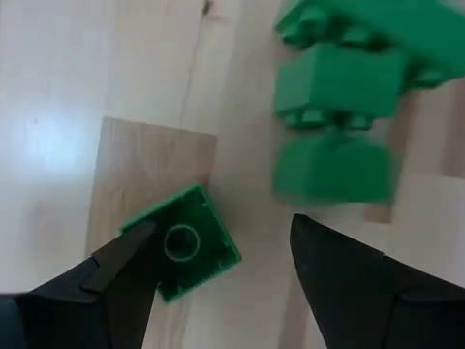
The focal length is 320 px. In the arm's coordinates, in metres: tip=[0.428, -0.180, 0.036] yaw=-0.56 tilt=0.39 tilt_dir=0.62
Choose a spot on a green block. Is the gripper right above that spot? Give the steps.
Green block: pixel (200, 250)
Spot straight below the gripper: (220, 230)
Offset right in the picture: about -0.008 m
Offset up in the picture: about -0.008 m
Picture right, in the arm's axes = (cos(yaw), sin(yaw)) = (cos(-0.56), sin(-0.56)) = (0.847, -0.531)
Picture up, in the arm's axes = (-sin(yaw), cos(yaw)) = (0.531, 0.847)
Move = offset right * picture right + offset up * picture up = -0.008 * (0.847, -0.531) + (-0.008) * (0.531, 0.847) = (-0.011, -0.003) m
New position = tip + move = (0.428, -0.180) + (-0.011, -0.003) = (0.417, -0.183) m
Length of the move = sqrt((-0.011)^2 + (-0.003)^2) = 0.011 m
Lined up (within 0.02 m)? 0.011 < 0.02, so yes
